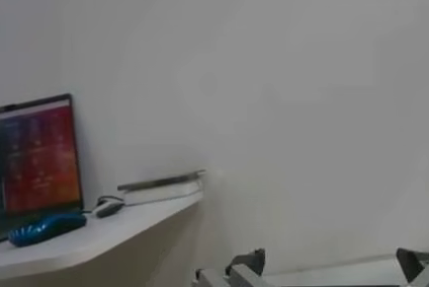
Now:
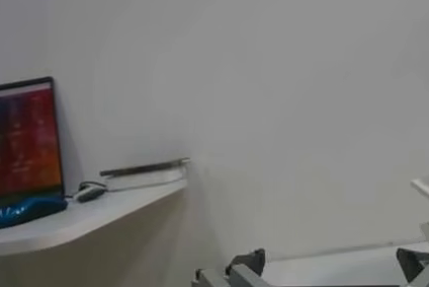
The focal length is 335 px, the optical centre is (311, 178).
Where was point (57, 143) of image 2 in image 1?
[75, 159]
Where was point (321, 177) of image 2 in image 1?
[337, 187]
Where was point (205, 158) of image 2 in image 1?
[221, 170]
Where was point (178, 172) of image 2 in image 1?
[194, 185]
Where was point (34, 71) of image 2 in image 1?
[54, 88]
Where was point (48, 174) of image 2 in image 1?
[67, 190]
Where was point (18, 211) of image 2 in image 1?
[39, 229]
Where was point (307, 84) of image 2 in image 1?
[321, 93]
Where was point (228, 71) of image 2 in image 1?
[241, 82]
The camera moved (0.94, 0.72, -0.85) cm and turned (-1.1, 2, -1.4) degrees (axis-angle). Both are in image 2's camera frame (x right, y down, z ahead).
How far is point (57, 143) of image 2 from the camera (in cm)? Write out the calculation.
Match in image 1: (75, 159)
Lens distortion: small
With the camera's turn undone = (75, 159) rotated by (1.1, -2, 1.4) degrees = (57, 146)
Disparity in y = 146 − 143 = 3 px, too small to triangulate
Depth by eye ≈ 71.5 cm
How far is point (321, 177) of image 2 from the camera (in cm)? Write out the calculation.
Match in image 1: (337, 187)
Lens distortion: small
With the camera's turn undone = (337, 187) rotated by (1.1, -2, 1.4) degrees = (325, 181)
Disparity in x = 325 − 321 = 4 px, too small to triangulate
Depth by eye ≈ 69.7 cm
